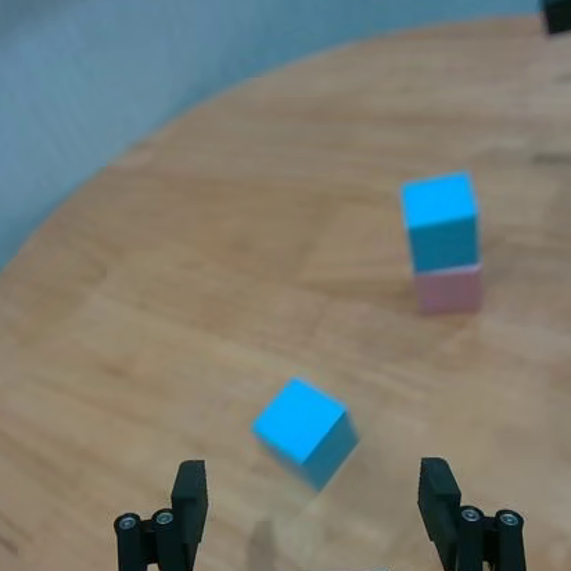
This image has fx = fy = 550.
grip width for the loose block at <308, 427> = 0.042 meters
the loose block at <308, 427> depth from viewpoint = 0.223 meters
